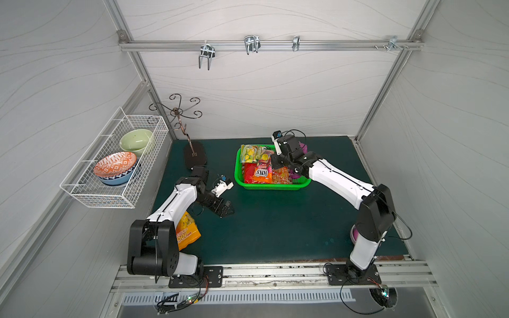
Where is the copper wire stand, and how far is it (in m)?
(175, 112), 0.904 m
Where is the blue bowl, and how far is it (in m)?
(122, 178), 0.582 m
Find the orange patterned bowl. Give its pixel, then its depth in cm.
(113, 164), 64.8 cm
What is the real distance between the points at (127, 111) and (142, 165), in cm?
29.7
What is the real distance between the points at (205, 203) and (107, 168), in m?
0.339
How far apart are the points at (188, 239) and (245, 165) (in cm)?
42.6
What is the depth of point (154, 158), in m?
0.723
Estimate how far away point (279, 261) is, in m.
0.790
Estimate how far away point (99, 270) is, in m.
0.673
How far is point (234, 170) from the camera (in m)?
0.965
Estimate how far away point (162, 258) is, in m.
0.423
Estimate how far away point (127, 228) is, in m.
0.816
